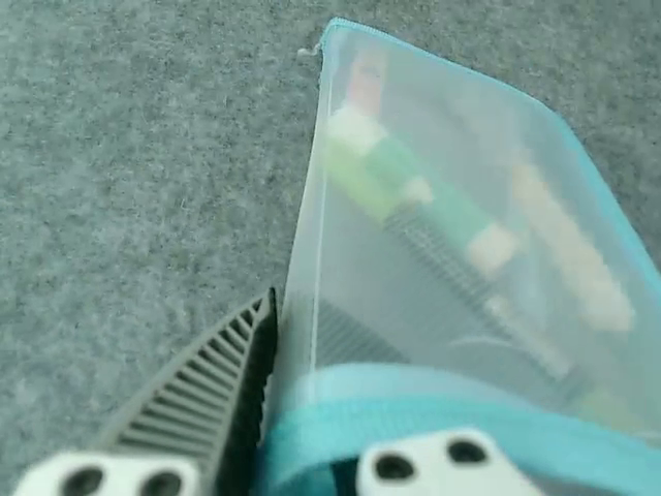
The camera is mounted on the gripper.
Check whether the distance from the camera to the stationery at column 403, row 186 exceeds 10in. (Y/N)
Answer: N.
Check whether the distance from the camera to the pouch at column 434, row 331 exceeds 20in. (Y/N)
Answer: N.
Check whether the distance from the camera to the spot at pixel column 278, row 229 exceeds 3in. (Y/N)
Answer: Y.
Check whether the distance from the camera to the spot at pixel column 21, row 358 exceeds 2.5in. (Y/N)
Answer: Y.
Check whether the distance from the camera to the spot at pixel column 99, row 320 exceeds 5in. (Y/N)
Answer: Y.
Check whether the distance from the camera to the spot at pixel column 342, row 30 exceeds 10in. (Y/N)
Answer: N.
